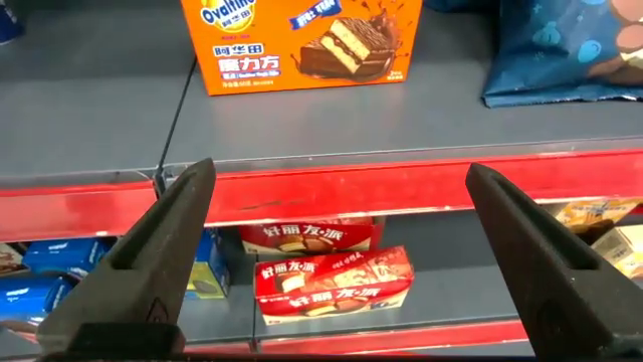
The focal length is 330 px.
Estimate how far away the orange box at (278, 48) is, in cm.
27.1
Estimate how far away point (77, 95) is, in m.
0.298
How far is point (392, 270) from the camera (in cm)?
53.4
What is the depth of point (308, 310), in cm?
55.3
